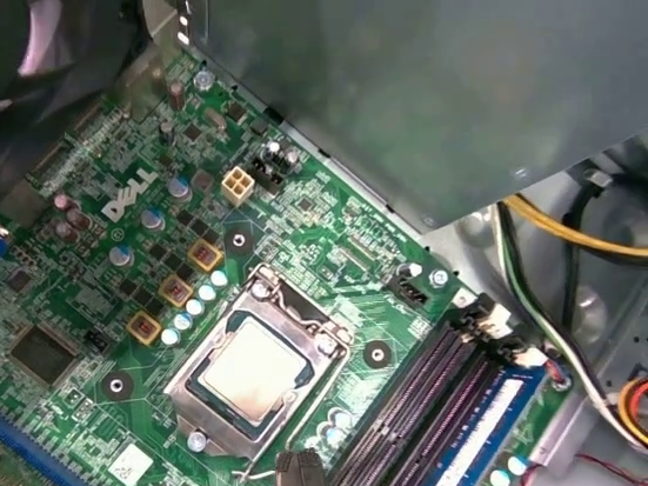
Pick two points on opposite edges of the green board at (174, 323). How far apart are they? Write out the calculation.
True span: about 16.0 cm
Opposite edges: (65, 464), (308, 152)
Span in the image = sqrt((308 - 65)^2 + (464 - 152)^2) = 395 px
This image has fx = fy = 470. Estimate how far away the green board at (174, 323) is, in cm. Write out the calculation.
Depth = focal length * true span / span in the image = 470 * 16.0 / 395 = 19.0 cm
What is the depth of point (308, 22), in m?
0.149
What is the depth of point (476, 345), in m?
0.198
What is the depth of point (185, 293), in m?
0.183
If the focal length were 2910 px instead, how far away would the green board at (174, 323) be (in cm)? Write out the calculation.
Depth = focal length * true span / span in the image = 2910 * 16.0 / 395 = 117.9 cm
